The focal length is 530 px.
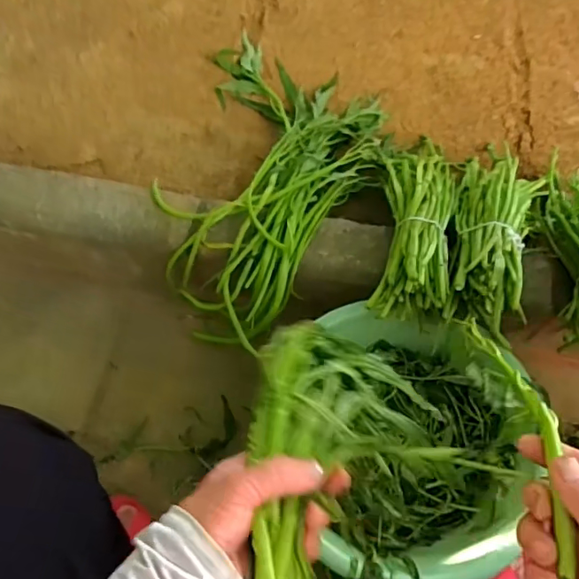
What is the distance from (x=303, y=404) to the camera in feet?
1.255

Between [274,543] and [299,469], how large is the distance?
46 millimetres

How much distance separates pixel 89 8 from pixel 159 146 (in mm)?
408

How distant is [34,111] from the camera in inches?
36.01

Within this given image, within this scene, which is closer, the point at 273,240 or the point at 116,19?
the point at 273,240

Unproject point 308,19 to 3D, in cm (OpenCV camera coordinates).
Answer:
(3.8, -53.2, 103.7)

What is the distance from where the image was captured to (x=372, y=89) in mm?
957

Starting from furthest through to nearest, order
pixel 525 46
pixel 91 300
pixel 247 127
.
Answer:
pixel 525 46
pixel 247 127
pixel 91 300

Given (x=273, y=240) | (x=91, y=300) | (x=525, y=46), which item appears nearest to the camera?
(x=273, y=240)

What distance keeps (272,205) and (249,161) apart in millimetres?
161

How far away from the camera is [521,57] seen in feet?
3.275

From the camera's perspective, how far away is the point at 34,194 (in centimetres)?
76.9

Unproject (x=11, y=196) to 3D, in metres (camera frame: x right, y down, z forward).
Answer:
(-0.405, -0.135, 0.767)

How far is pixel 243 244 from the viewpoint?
28.58 inches

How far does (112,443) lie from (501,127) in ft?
2.697

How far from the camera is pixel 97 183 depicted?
0.774 m

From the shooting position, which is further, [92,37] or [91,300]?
[92,37]

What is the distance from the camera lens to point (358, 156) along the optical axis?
2.599 feet

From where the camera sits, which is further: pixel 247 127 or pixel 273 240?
pixel 247 127

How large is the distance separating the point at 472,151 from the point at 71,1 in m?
0.844

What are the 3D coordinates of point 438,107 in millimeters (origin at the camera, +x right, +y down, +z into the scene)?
(266, -325, 938)

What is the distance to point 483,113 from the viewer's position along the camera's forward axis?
93.4 centimetres

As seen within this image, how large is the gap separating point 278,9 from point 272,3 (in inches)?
0.77
